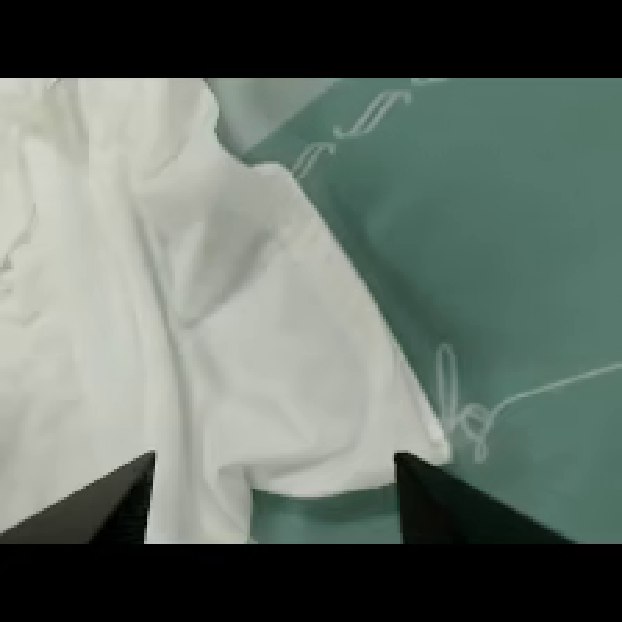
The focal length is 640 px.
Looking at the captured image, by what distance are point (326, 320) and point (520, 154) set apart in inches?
3.76

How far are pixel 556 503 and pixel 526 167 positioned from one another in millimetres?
114

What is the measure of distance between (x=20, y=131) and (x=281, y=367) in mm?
220

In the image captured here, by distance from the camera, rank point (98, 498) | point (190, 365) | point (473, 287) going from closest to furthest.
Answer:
point (98, 498)
point (473, 287)
point (190, 365)

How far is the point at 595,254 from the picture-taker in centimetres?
19.8

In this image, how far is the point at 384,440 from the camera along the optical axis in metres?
0.248

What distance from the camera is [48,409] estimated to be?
388mm

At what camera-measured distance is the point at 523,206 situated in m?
0.210

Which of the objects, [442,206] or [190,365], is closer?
[442,206]

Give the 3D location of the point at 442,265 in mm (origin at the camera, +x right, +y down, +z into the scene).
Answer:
(62, -29, 230)

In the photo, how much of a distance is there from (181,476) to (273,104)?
0.174 metres

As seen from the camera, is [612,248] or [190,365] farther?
[190,365]

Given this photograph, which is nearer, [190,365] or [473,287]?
[473,287]

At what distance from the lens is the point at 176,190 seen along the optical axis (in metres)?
0.307

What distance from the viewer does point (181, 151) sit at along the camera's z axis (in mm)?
299

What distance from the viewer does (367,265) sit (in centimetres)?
25.0

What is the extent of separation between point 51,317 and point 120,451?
9.4 centimetres

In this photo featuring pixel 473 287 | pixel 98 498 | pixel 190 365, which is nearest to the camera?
pixel 98 498

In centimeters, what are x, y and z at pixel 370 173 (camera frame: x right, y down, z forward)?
(3.9, -6.6, 24.4)

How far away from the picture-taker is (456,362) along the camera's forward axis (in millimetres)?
233

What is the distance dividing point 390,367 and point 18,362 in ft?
0.839

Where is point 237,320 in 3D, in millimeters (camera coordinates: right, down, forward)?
(-15, -11, 293)

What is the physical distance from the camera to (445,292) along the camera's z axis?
0.231m
